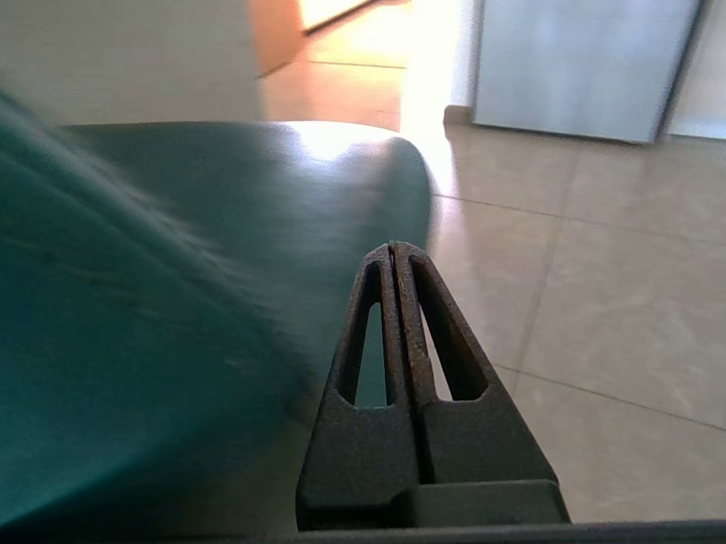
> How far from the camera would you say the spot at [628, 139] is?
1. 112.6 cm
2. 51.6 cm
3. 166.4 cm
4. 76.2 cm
3.
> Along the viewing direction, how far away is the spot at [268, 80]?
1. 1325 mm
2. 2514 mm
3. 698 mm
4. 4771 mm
2.
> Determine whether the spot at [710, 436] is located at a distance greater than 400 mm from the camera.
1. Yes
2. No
1.
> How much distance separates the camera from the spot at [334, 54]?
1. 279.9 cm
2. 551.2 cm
1.
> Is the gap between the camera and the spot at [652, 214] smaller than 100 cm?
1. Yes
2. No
2.
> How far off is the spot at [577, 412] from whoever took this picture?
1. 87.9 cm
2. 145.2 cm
1.
